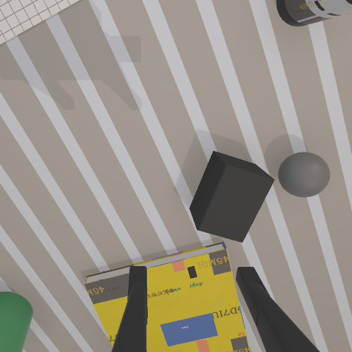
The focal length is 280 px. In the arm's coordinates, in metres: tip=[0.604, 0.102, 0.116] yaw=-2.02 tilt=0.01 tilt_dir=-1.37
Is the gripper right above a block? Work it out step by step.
Block: pixel (229, 197)
Spot straight below the gripper: (167, 177)
Gap right in the image ≈ 0.049 m
Gap up in the image ≈ -0.001 m
Image right, in the arm's axes = (cos(yaw), sin(yaw)) = (cos(-2.02), sin(-2.02)) = (-0.434, -0.901)
Image up, in the arm's axes = (-sin(yaw), cos(yaw)) = (0.901, -0.434)
Move = gap right · image right + gap up · image up = 0.049 · (-0.434, -0.901) + (-0.001) · (0.901, -0.434) = (-0.022, -0.044) m
Goal = tip + move = (0.604, 0.102) + (-0.022, -0.044) = (0.582, 0.058) m
Distance to move = √((-0.022)² + (-0.044)²) = 0.049 m
Lined up (within 0.02 m)? 0.049 ≥ 0.02, so no
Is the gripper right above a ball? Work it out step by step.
Ball: pixel (304, 174)
Spot straight below the gripper: (167, 177)
Gap right in the image ≈ 0.116 m
Gap up in the image ≈ 0.018 m
Image right, in the arm's axes = (cos(yaw), sin(yaw)) = (cos(-2.02), sin(-2.02)) = (-0.434, -0.901)
Image up, in the arm's axes = (-sin(yaw), cos(yaw)) = (0.901, -0.434)
Move = gap right · image right + gap up · image up = 0.116 · (-0.434, -0.901) + 0.018 · (0.901, -0.434) = (-0.034, -0.112) m
Goal = tip + move = (0.604, 0.102) + (-0.034, -0.112) = (0.570, -0.010) m
Distance to move = √((-0.034)² + (-0.112)²) = 0.117 m
Lined up (within 0.02 m)? 0.117 ≥ 0.02, so no
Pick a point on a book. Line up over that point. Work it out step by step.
Book: pixel (179, 304)
Spot straight below the gripper: (167, 177)
Gap right in the image ≈ 0.018 m
Gap up in the image ≈ -0.152 m
Image right, in the arm's axes = (cos(yaw), sin(yaw)) = (cos(-2.02), sin(-2.02)) = (-0.434, -0.901)
Image up, in the arm's axes = (-sin(yaw), cos(yaw)) = (0.901, -0.434)
Move = gap right · image right + gap up · image up = 0.018 · (-0.434, -0.901) + (-0.152) · (0.901, -0.434) = (-0.145, 0.050) m
Goal = tip + move = (0.604, 0.102) + (-0.145, 0.050) = (0.459, 0.152) m
Distance to move = √((-0.145)² + 0.050²) = 0.153 m
Lined up before moving (within 0.02 m)? 0.153 ≥ 0.02, so no
